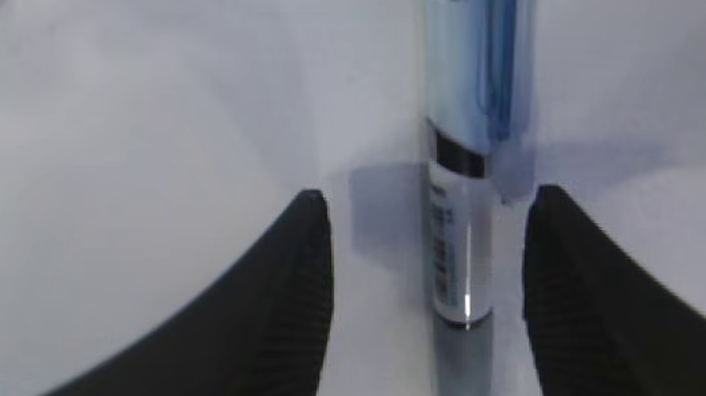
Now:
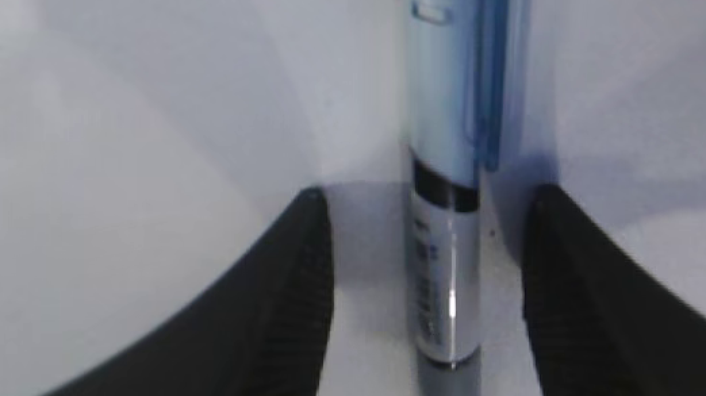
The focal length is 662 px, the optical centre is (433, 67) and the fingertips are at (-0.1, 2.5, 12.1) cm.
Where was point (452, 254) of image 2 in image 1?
[467, 218]
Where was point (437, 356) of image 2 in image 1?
[453, 317]
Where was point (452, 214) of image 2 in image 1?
[467, 180]
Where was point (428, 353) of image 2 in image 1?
[444, 314]
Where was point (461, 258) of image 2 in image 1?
[476, 222]
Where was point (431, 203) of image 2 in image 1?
[447, 169]
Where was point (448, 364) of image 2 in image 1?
[463, 324]
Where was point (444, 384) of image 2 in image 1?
[459, 345]
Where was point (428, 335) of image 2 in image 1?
[444, 297]
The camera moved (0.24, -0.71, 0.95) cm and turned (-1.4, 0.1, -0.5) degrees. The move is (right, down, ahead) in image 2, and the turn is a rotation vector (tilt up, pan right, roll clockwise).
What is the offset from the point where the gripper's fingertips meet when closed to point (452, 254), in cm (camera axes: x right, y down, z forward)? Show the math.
Same point in image 1: (467, 218)
Lens distortion: small
Without the rotation = (467, 218) rotated by (1.4, -0.1, 0.5) degrees = (464, 201)
Shift in y = 201 - 254 = -53 px
Pixels from centre = 201 - 67 = 134 px
Depth = (focal length * move down - pixels from centre * move ahead) / shift = (662 * (-0.71) - 134 * 0.95) / (-53) = (-470.02 - 127.3) / (-53) = -597.32 / (-53) = 11.3 cm
Right of the camera = (x - centre x) * depth / focal length = (452 - 433) * 11.3 / 662 = 0.3 cm
Down from the camera = (y - centre y) * depth / focal length = (254 - 67) * 11.3 / 662 = 3.2 cm
Offset = (right, down, depth) - fingertips = (0.3, 3.2, 11.3) - (-0.1, 2.5, 12.1) = (0.4, 0.7, -0.8) cm
Is that point where the fingertips would close? yes
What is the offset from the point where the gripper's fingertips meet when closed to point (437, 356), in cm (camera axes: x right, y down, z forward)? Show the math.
Same point in image 1: (453, 317)
Lens distortion: small
Without the rotation = (453, 317) rotated by (1.4, -0.1, 0.5) degrees = (450, 299)
Shift in y = 299 - 356 = -57 px
Pixels from centre = 299 - 67 = 232 px
Depth = (focal length * move down - pixels from centre * move ahead) / shift = (662 * (-0.71) - 232 * 0.95) / (-57) = (-470.02 - 220.4) / (-57) = -690.42 / (-57) = 12.1 cm
Right of the camera = (x - centre x) * depth / focal length = (437 - 433) * 12.1 / 662 = 0.1 cm
Down from the camera = (y - centre y) * depth / focal length = (356 - 67) * 12.1 / 662 = 5.3 cm
Offset = (right, down, depth) - fingertips = (0.1, 5.3, 12.1) - (-0.1, 2.5, 12.1) = (0.2, 2.8, 0.0) cm
Is that point where the fingertips would close? no
